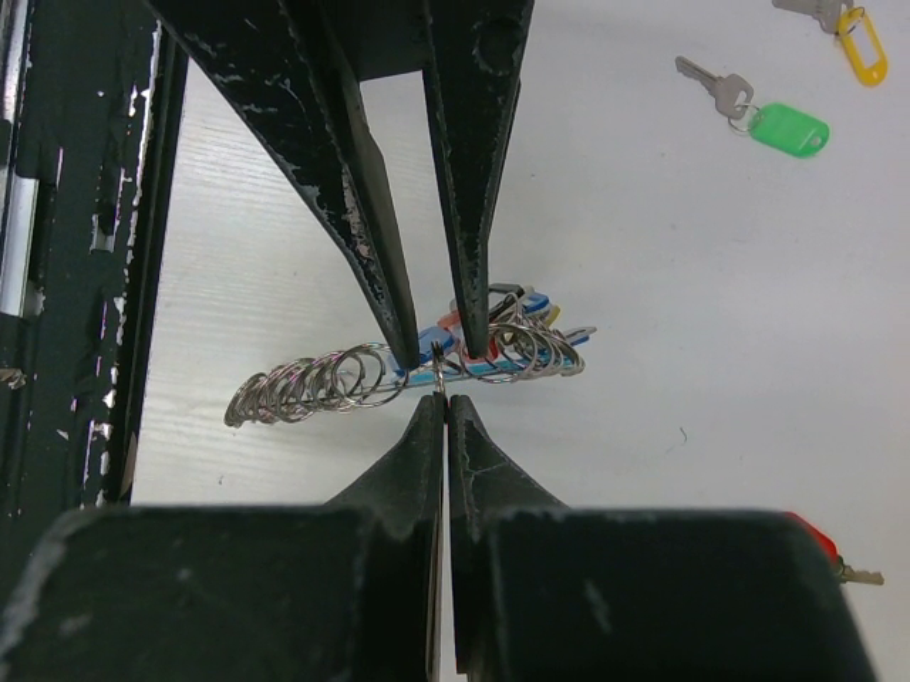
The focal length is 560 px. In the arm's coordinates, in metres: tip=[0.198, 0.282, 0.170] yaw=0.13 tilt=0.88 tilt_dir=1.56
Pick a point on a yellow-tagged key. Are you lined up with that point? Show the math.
Yellow-tagged key: at (858, 34)
Going straight down, the gripper lands at: (403, 368)
Offset right in the image ≈ 0.277 m
Offset up in the image ≈ 0.202 m
Image right, in the arm's axes = (cos(yaw), sin(yaw)) = (cos(0.13), sin(0.13)) = (0.992, 0.130)
Image up, in the arm's axes = (-sin(yaw), cos(yaw)) = (-0.130, 0.992)
Move = offset right · image right + offset up · image up = 0.277 · (0.992, 0.130) + 0.202 · (-0.130, 0.992) = (0.249, 0.236) m
New position = tip + move = (0.198, 0.282) + (0.249, 0.236) = (0.447, 0.518) m
Distance to move = √(0.249² + 0.236²) = 0.343 m
Lined up (within 0.02 m)? 0.343 ≥ 0.02, so no
